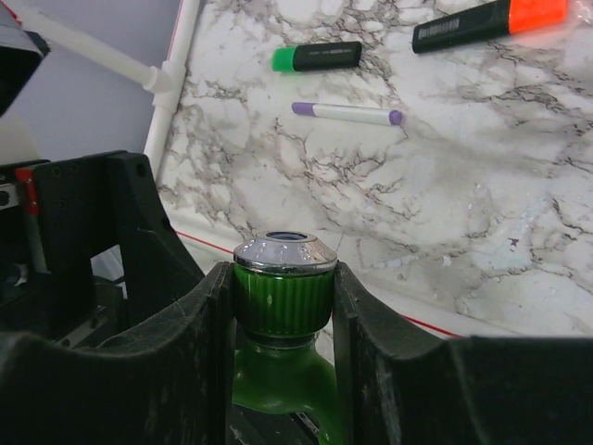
Point to a purple-tipped pen, then give the depth in meters. Don't guess: give 'NOT_FOUND' if it isn't shown.

[347, 113], 0.337 meters

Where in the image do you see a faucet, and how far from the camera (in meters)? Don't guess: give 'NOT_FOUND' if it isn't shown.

NOT_FOUND

